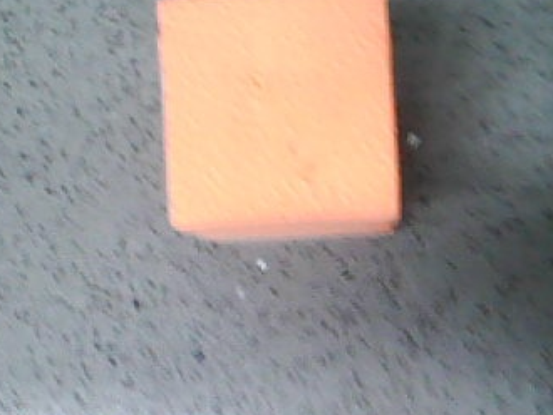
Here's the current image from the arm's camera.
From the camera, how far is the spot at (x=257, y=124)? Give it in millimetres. around 215 mm
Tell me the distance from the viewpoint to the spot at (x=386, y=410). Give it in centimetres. around 26.4 cm
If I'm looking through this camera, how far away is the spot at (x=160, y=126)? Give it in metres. around 0.281 m
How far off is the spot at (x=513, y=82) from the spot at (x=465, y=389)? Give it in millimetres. around 100 mm
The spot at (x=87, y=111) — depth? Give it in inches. around 11.2 in
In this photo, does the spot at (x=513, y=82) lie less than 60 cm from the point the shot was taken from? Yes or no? yes
